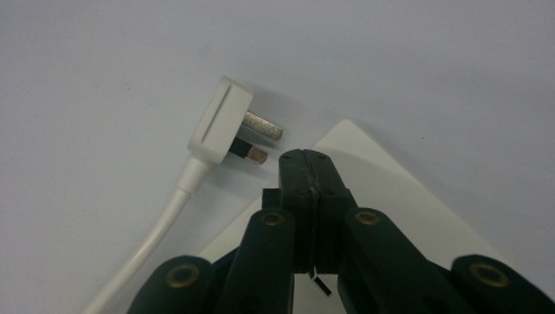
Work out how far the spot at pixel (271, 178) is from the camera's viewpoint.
14 centimetres.
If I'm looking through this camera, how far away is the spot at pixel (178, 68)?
16 centimetres.
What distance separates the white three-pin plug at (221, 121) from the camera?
12 centimetres.
